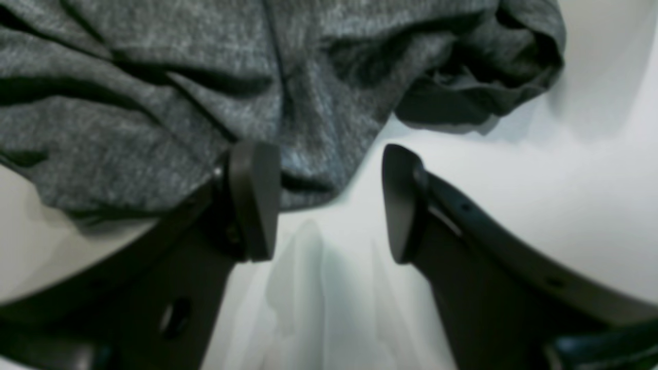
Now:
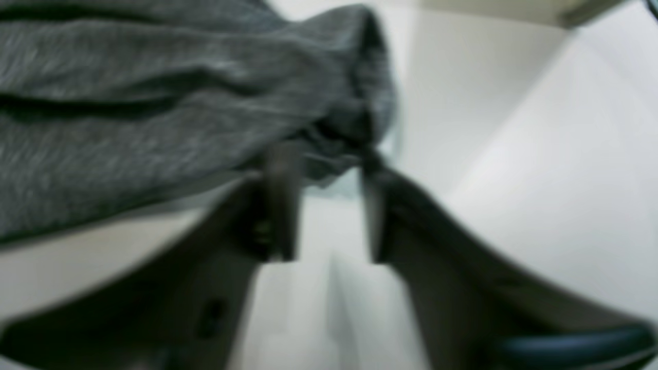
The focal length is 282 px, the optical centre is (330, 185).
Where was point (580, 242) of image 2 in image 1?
out of view
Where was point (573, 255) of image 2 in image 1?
out of view
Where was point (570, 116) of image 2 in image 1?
out of view
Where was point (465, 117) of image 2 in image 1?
[617, 42]
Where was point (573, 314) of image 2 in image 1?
on the gripper
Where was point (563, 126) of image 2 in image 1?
out of view
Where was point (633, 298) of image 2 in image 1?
out of view
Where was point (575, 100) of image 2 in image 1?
out of view
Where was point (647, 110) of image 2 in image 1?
out of view
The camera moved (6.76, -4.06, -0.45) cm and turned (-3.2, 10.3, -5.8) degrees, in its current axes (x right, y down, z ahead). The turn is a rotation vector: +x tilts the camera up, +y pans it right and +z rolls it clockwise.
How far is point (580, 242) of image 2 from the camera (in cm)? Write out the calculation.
Match in image 1: out of view, so can't triangulate
Depth ≈ 26.6 cm
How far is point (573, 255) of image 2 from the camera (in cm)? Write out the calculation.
Match in image 1: out of view, so can't triangulate
Depth ≈ 26.1 cm
